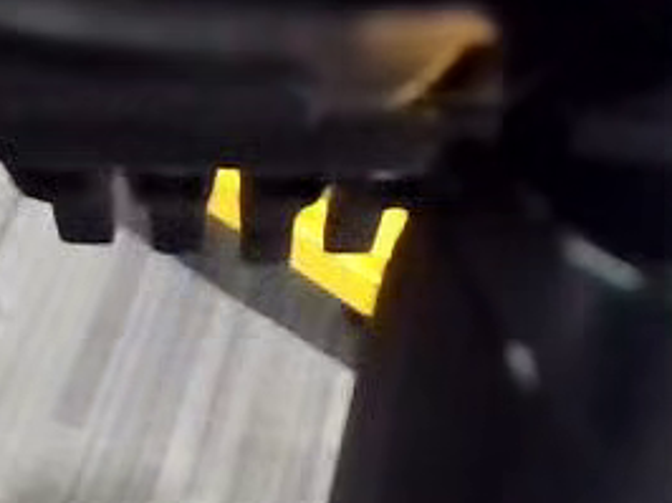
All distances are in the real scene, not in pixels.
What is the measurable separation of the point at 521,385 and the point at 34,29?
4.6 cm

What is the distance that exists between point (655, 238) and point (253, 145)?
0.030 m

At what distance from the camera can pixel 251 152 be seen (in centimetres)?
6.5

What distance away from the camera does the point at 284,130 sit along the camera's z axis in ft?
0.195

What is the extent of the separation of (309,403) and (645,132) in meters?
0.840

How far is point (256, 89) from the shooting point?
0.182ft

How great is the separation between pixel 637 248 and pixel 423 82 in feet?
0.059

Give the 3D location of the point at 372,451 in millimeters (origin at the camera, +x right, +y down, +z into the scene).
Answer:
(3, 18, 68)

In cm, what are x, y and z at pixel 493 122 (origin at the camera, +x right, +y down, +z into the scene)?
(1.1, -0.9, 5.8)

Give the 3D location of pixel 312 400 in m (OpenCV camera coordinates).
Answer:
(-0.027, 0.174, 0.876)

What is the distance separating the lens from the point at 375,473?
67 mm

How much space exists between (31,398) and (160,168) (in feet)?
2.132

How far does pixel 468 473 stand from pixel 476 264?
0.053 ft

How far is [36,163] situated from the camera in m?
0.073

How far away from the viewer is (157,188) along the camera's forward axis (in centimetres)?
10.9

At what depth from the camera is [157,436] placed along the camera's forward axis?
722 mm

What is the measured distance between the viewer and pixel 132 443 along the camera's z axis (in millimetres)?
702

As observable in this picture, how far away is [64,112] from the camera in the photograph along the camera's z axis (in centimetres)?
6.3
